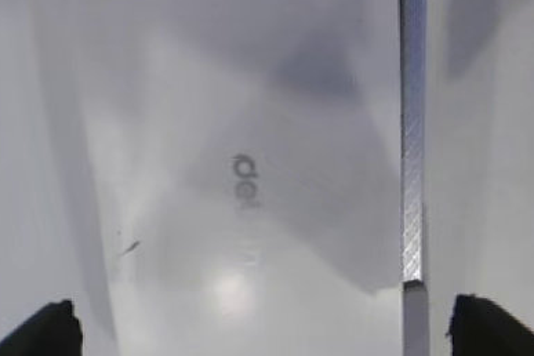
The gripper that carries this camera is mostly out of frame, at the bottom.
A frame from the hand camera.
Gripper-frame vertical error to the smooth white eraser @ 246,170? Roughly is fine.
2 centimeters up
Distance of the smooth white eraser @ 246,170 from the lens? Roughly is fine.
14 centimeters
